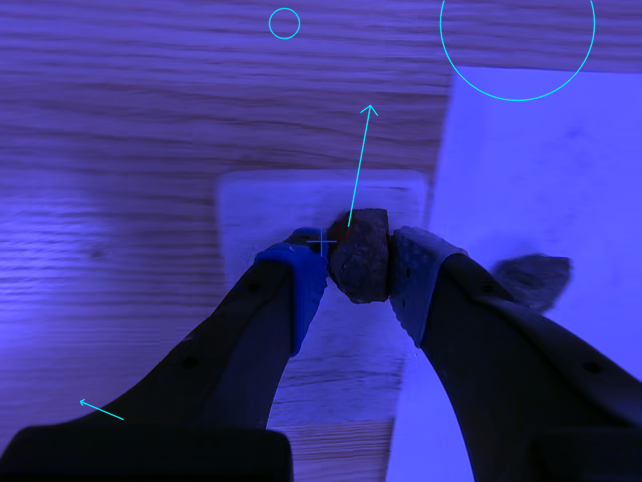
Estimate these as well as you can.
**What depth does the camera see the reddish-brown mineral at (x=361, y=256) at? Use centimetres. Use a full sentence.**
Looking through the camera, the reddish-brown mineral at (x=361, y=256) is about 13.0 centimeters away.

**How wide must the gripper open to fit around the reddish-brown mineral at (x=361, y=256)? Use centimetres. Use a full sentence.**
From the image, the width of the reddish-brown mineral at (x=361, y=256) is estimated at 2.0 centimeters.

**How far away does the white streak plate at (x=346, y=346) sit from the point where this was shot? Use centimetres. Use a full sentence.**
The depth of the white streak plate at (x=346, y=346) is 13.6 centimeters.

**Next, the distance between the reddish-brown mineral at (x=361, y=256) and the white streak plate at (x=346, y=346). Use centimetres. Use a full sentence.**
The reddish-brown mineral at (x=361, y=256) and the white streak plate at (x=346, y=346) sit about 3.2 centimeters from each other.

